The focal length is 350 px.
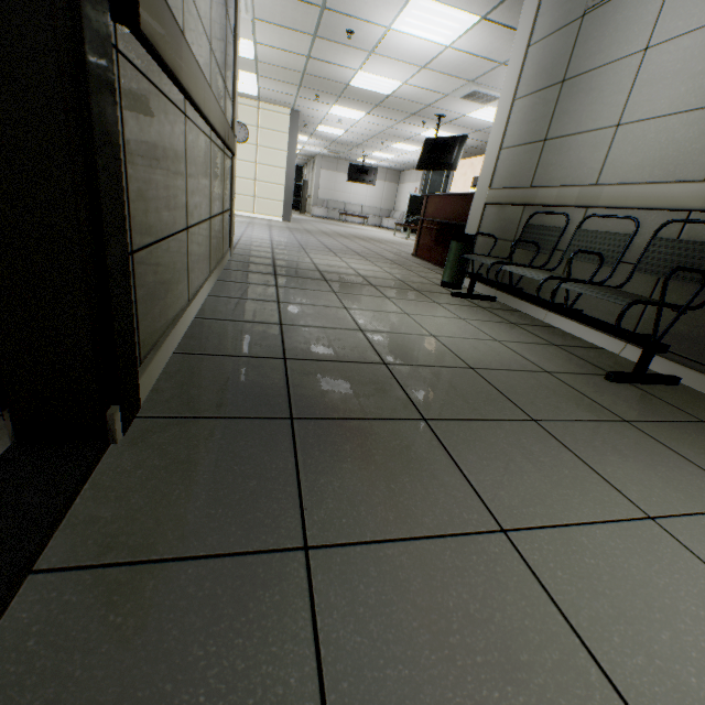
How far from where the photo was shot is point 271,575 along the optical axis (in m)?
0.70

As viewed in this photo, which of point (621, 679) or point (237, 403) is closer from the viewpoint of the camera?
point (621, 679)

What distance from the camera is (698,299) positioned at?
2193mm

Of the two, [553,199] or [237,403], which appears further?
[553,199]

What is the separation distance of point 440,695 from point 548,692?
0.19 metres

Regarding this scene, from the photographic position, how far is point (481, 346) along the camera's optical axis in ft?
7.58

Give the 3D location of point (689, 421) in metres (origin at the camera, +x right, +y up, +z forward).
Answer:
(1.63, -0.33, 1.71)

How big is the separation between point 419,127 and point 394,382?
11.4 meters

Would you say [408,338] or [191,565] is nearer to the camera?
[191,565]

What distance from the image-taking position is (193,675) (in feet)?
1.76

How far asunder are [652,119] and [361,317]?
8.26ft

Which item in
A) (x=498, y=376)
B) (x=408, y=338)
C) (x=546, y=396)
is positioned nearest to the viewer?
(x=546, y=396)

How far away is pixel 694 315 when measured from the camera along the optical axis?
221 cm

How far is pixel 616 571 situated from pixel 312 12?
7182mm

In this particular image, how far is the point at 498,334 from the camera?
2.66 m

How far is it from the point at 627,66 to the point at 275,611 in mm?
4078

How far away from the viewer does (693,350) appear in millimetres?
2205

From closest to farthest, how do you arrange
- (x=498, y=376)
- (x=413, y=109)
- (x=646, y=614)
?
(x=646, y=614) → (x=498, y=376) → (x=413, y=109)

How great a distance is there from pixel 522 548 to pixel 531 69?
475 cm

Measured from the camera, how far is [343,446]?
3.64 ft

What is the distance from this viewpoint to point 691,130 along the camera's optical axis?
2.29 m

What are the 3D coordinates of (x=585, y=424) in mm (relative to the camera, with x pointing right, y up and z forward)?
(995, -308, 1505)

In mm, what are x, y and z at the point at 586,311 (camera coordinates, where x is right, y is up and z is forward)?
(1955, 345, 2943)
